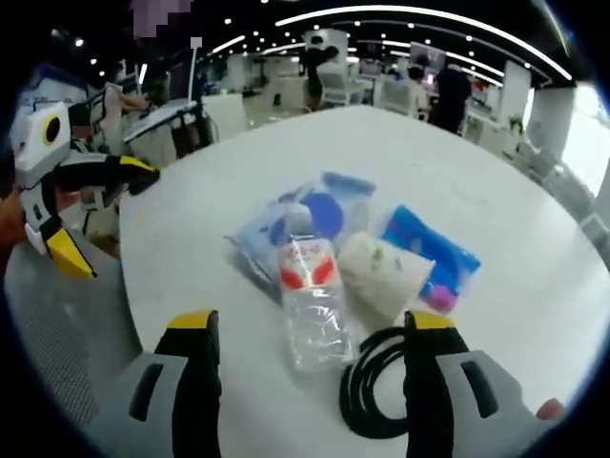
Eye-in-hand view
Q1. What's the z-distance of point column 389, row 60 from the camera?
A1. 248.2 cm.

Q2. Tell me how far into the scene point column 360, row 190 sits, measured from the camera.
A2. 30.2 cm.

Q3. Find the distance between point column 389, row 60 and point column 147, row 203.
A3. 400.3 cm.

